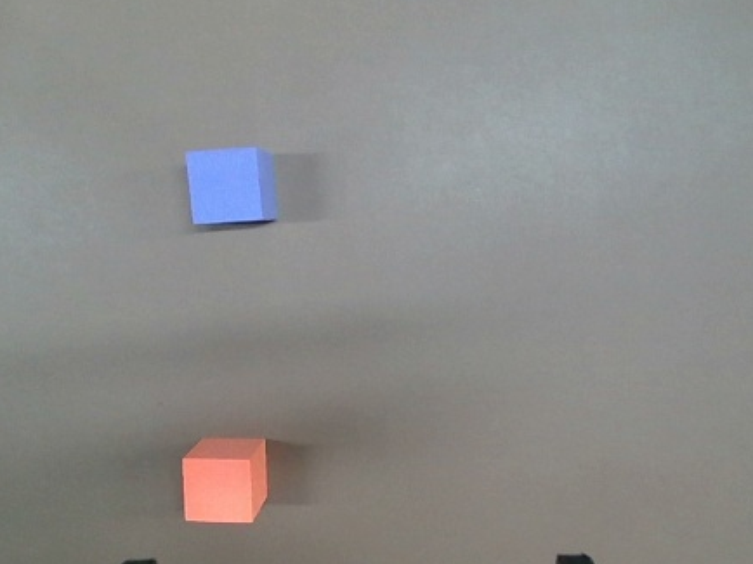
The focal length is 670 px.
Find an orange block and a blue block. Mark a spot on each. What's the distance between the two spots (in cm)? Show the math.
Orange block: at (222, 469), depth ≈ 59.8 cm
Blue block: at (231, 181), depth ≈ 55.8 cm
Gap across the image ≈ 24.9 cm
Depth gap = 59.8 - 55.8 = 4.0 cm
Straight-line distance = sqrt(gap across the image^2 + depth gap^2) = sqrt(24.9^2 + 4.0^2) = 25.2 cm
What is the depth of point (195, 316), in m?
0.635
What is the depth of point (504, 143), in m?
0.603
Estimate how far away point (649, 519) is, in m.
0.655
